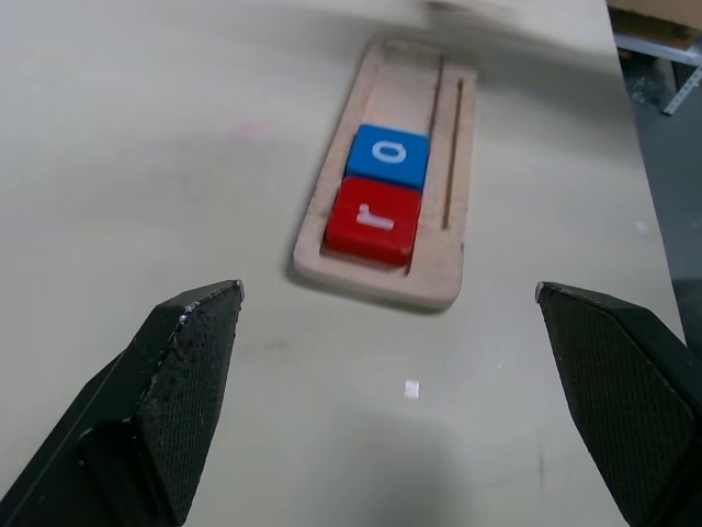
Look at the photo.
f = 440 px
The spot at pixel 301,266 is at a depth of 6.0 in.
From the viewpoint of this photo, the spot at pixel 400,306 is 6.0 in away.
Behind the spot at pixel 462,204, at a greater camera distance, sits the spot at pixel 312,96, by 1.4 in.
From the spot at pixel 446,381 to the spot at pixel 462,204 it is 2.9 in.
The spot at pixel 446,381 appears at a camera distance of 5.5 in.
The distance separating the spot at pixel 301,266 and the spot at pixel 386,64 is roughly 5.5 in.
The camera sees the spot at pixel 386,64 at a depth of 9.1 in.
